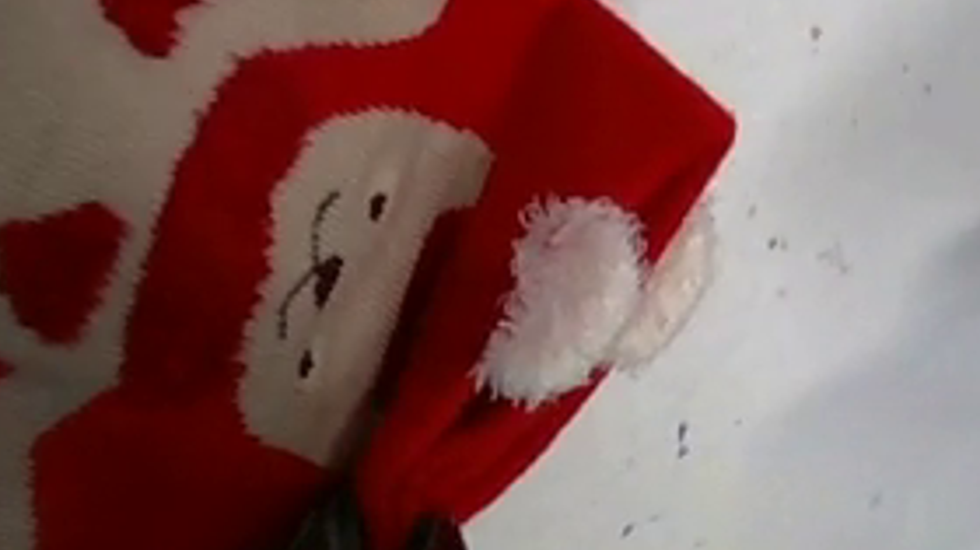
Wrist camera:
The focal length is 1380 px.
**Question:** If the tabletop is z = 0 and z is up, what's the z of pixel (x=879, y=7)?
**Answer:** 0.0 in

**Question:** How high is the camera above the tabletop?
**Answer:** 4.3 in

